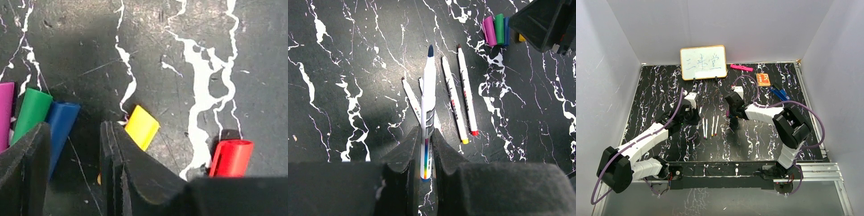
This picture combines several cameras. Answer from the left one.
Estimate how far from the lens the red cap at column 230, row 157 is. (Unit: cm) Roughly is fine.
16
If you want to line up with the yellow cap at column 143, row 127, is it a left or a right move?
right
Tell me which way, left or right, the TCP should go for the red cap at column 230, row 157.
right
